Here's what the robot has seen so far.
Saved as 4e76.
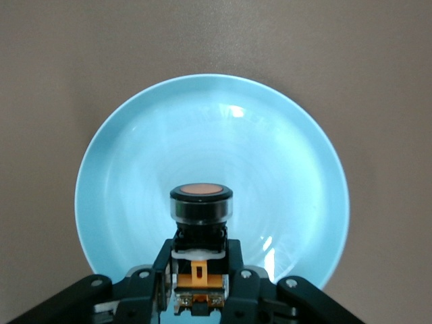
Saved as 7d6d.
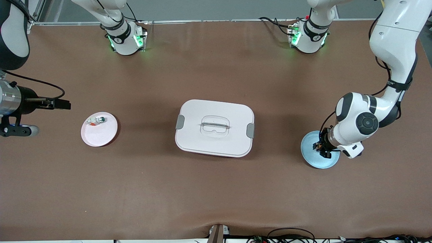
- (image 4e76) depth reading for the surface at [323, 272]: 18 cm
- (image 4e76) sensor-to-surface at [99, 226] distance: 19 cm
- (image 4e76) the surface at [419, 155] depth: 18 cm
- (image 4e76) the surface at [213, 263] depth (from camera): 14 cm
